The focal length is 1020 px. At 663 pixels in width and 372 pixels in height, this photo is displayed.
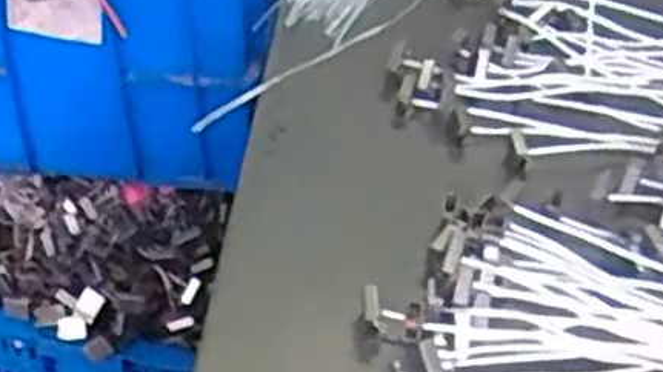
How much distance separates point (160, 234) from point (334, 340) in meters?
0.53

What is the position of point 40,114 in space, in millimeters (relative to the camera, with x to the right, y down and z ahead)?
(-326, -80, 1129)

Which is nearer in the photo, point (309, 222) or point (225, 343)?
point (225, 343)

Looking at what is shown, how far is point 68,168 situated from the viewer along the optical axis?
118.6 cm

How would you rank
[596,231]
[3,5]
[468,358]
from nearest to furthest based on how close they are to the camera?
[468,358], [596,231], [3,5]

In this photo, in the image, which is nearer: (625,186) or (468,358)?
(468,358)

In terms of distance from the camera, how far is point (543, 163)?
0.87 metres

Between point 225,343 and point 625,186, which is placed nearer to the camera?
point 225,343

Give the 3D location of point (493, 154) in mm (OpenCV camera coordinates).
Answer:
(136, -26, 876)

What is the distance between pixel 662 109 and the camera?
0.93m

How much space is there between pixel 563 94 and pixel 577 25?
0.396ft

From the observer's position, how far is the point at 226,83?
3.544 feet

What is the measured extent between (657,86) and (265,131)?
360 mm

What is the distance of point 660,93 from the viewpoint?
945 millimetres

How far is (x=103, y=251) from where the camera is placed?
1.20 meters

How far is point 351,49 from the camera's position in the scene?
0.97 meters

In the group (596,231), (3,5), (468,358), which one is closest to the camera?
(468,358)

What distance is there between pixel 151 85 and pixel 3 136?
0.21 m

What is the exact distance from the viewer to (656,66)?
981mm

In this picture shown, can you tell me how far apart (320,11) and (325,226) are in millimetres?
287

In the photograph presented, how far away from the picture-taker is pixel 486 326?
0.70 meters

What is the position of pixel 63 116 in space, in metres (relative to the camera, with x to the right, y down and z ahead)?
(-0.301, -0.079, 1.132)

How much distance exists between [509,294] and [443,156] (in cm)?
19.0
